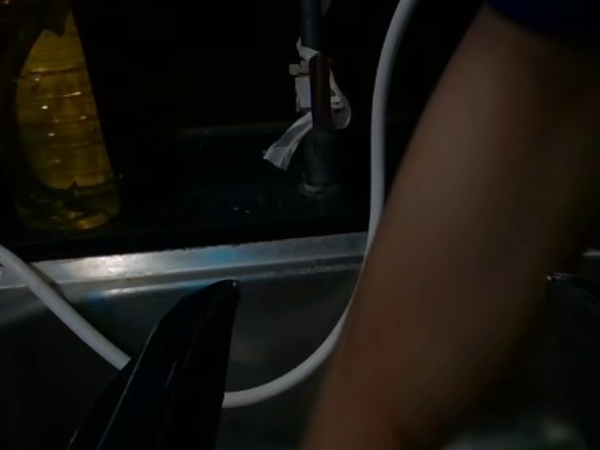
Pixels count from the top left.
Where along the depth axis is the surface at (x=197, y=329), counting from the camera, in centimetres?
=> About 8.7 cm.
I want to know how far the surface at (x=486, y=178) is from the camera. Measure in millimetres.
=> The depth is 179 mm.
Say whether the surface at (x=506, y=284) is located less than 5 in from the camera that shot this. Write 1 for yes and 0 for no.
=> 0
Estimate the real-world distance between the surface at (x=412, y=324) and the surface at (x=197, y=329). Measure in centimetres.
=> roughly 12.4 cm
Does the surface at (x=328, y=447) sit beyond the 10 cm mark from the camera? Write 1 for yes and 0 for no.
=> 1
